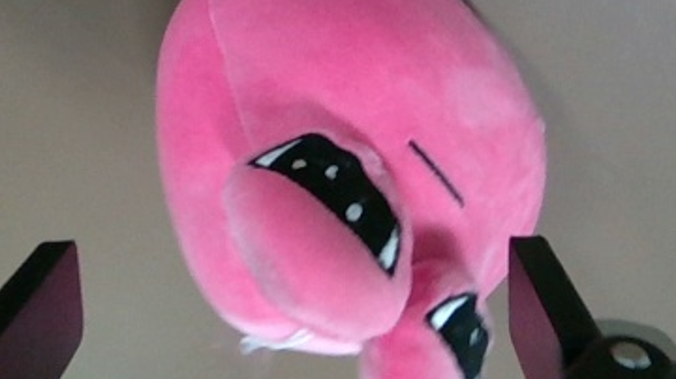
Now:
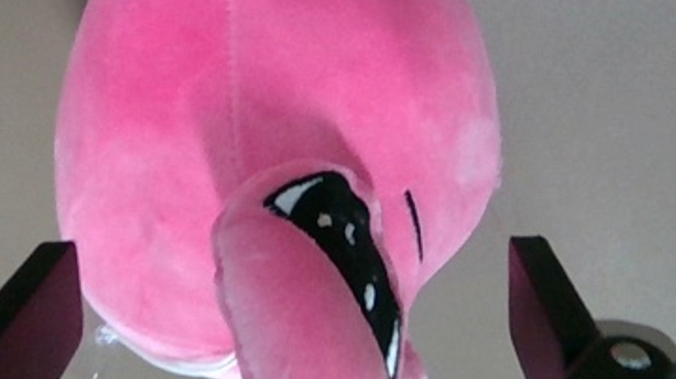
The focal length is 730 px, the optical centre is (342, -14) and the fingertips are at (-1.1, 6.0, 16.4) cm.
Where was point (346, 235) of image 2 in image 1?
[327, 173]
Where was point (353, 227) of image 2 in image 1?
[337, 168]
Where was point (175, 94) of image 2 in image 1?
[205, 126]
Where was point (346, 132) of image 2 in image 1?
[332, 107]
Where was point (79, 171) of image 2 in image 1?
[178, 212]
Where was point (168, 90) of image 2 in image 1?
[200, 126]
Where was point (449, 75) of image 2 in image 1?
[413, 39]
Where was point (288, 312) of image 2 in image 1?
[265, 223]
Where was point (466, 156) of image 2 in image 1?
[466, 102]
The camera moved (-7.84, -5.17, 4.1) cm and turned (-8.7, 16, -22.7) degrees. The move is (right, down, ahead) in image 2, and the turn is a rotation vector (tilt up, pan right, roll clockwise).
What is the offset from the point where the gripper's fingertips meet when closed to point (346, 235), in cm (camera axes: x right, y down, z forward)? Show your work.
Match in image 1: (327, 173)
Lens distortion: small
Corrected for the turn = (327, 173) rotated by (8.7, -16, 22.7) degrees = (71, 6)
Shift in x = 71 − 346 = -275 px
Pixels from centre = 71 − 342 = -271 px
Depth = (focal length × move right − pixels from centre × move ahead) / shift = (730 × (-7.84) − (-271) × 4.1) / (-275) = (-5723.2 − (-1111.1)) / (-275) = -4612.1 / (-275) = 16.8 cm
Right of the camera = (x − centre x) × depth / focal length = (346 − 342) × 16.8 / 730 = 0.1 cm
Down from the camera = (y − centre y) × depth / focal length = (235 − (-14)) × 16.8 / 730 = 5.7 cm
From the fingertips = (right, down, depth) − fingertips = (0.1, 5.7, 16.8) − (-1.1, 6.0, 16.4) = (1.2, -0.3, 0.4) cm
Would the fingertips close on that exact spot? yes
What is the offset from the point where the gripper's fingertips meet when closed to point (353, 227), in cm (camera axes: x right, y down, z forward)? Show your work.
Match in image 1: (337, 168)
Lens distortion: small
Corrected for the turn = (337, 168) rotated by (8.7, -16, 22.7) degrees = (84, 5)
Shift in x = 84 − 353 = -269 px
Pixels from centre = 84 − 342 = -258 px
Depth = (focal length × move right − pixels from centre × move ahead) / shift = (730 × (-7.84) − (-258) × 4.1) / (-269) = (-5723.2 − (-1057.8)) / (-269) = -4665.4 / (-269) = 17.3 cm
Right of the camera = (x − centre x) × depth / focal length = (353 − 342) × 17.3 / 730 = 0.3 cm
Down from the camera = (y − centre y) × depth / focal length = (227 − (-14)) × 17.3 / 730 = 5.7 cm
From the fingertips = (right, down, depth) − fingertips = (0.3, 5.7, 17.3) − (-1.1, 6.0, 16.4) = (1.4, -0.3, 0.9) cm
Would the fingertips close on that exact spot? maybe
